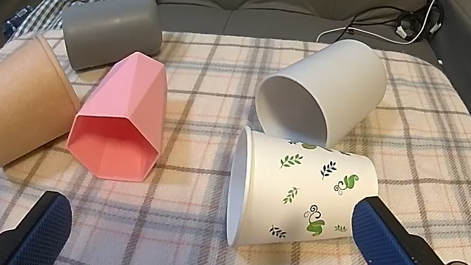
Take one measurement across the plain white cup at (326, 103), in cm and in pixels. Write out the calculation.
Physical span ≈ 6.5 cm
Edge pixels: (303, 58), (343, 137)
Span in pixels = √((343 - 303)² + (137 - 58)²) = 89 px
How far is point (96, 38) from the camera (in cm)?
32.5
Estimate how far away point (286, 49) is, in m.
0.39
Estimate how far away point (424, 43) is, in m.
0.80
